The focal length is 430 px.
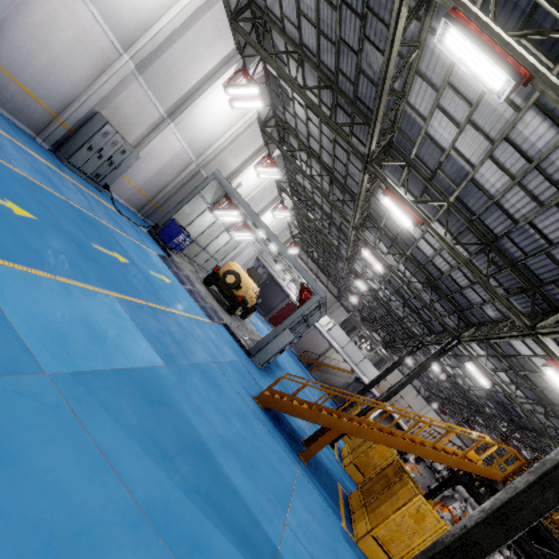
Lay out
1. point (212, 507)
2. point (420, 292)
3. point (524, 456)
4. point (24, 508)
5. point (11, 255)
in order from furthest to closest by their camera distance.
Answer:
1. point (524, 456)
2. point (420, 292)
3. point (11, 255)
4. point (212, 507)
5. point (24, 508)

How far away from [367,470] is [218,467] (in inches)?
554

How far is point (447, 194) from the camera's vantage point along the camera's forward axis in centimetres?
1481

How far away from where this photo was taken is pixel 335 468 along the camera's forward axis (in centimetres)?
1725

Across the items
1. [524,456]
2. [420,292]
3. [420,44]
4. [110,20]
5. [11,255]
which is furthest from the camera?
[524,456]

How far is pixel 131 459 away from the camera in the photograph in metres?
5.13

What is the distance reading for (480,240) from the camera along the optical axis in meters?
15.0

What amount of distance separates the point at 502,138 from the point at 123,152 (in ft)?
42.7

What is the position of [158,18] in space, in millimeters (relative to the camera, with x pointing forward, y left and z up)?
(14468, 4005, 8397)

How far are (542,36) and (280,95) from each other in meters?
15.3

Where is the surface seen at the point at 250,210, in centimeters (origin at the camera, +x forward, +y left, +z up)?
(2031, 145, 316)

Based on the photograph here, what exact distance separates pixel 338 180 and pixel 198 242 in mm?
8594

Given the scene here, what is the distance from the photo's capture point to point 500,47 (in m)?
7.46

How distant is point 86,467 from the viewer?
169 inches

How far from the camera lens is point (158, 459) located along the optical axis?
5686mm

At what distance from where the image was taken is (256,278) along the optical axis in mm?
24334

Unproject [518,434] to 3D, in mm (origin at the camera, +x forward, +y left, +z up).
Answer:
(28924, -15841, -10453)

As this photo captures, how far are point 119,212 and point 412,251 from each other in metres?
13.7

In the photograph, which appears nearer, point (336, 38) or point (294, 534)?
point (294, 534)

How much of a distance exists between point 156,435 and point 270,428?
7018 millimetres

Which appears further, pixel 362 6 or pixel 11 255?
pixel 362 6

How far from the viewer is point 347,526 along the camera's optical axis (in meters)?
12.0

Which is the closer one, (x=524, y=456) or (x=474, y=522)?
(x=474, y=522)
